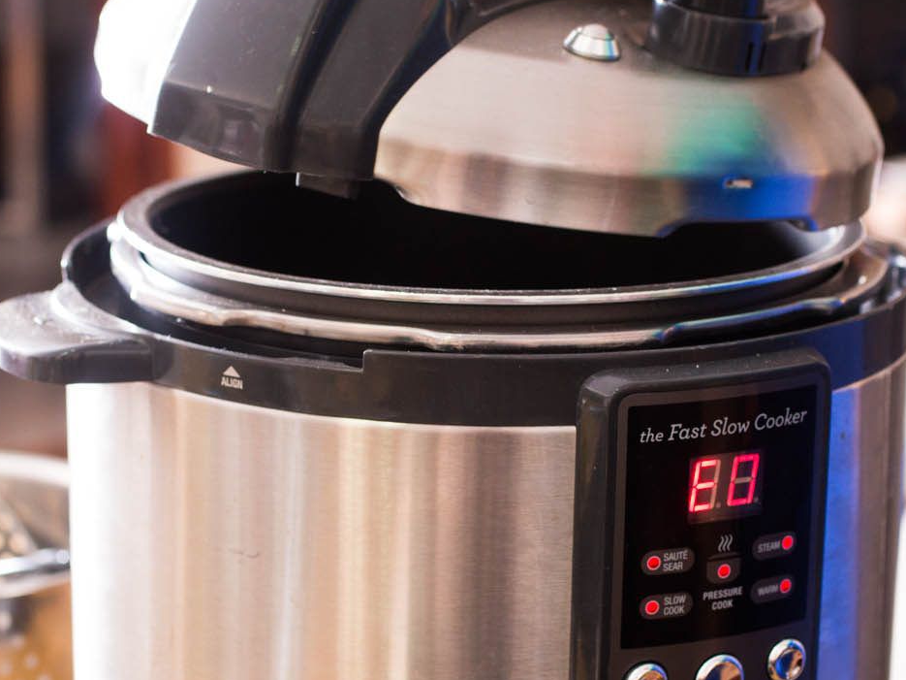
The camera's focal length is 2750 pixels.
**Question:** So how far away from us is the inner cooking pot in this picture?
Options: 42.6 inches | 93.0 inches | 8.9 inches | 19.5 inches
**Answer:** 42.6 inches

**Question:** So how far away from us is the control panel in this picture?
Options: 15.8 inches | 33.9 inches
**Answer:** 33.9 inches

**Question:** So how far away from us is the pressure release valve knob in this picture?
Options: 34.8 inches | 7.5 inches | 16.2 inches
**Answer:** 34.8 inches

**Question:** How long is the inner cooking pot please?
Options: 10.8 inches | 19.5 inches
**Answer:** 10.8 inches

